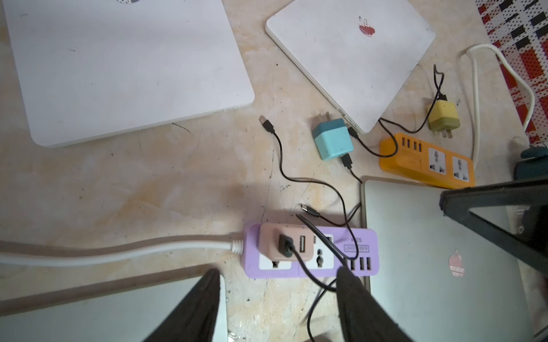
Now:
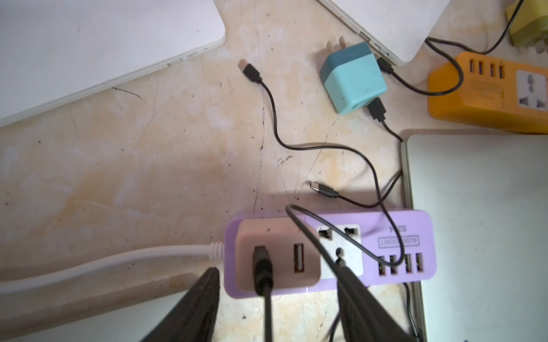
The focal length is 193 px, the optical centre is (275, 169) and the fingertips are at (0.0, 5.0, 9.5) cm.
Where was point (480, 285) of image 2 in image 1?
[406, 283]
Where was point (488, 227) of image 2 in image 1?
[413, 245]
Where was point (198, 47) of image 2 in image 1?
[237, 105]
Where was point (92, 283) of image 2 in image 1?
[137, 265]
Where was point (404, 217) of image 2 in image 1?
[360, 232]
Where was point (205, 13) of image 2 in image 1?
[243, 83]
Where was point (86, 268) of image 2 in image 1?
[135, 252]
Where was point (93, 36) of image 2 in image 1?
[166, 88]
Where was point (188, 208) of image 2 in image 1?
[216, 214]
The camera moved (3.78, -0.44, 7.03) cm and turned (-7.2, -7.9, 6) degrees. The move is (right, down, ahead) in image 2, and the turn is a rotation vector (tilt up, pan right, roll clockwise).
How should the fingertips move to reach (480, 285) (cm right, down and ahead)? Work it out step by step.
Match in image 1: (406, 283)
Lens distortion: small
Without the rotation = (406, 283) rotated by (7.2, 7.9, -6) degrees = (450, 247)
Disparity in y = 247 − 285 = -38 px
Pixels from centre = 247 − 169 = 78 px
Depth = (focal length × move down − pixels from centre × move ahead) ÷ disparity = (193 × (-0.44) − 78 × 7.03) ÷ (-38) = (-84.92 − 548.34) ÷ (-38) = -633.26 ÷ (-38) = 16.7 cm
Right of the camera ≈ 17.8 cm
Down from the camera ≈ 9.5 cm
Offset = (right, down, depth) − fingertips = (17.8, 9.5, 16.7) − (0.0, 5.0, 9.5) = (17.8, 4.5, 7.2) cm
Between the fingers? no
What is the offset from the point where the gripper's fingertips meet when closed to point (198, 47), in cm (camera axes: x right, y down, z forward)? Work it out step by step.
Match in image 1: (237, 105)
Lens distortion: small
Without the rotation = (237, 105) rotated by (7.2, 7.9, -6) degrees = (255, 82)
Disparity in x = 255 − 198 = 57 px
Pixels from centre = 255 − 275 = -20 px
Depth = (focal length × move right − pixels from centre × move ahead) ÷ disparity = (193 × 3.78 − (-20) × 7.03) ÷ 57 = (729.54 − (-140.6)) ÷ 57 = 870.14 ÷ 57 = 15.3 cm
Right of the camera ≈ -6.2 cm
Down from the camera ≈ -9.1 cm
Offset = (right, down, depth) − fingertips = (-6.2, -9.1, 15.3) − (0.0, 5.0, 9.5) = (-6.2, -14.1, 5.8) cm
Between the fingers? no
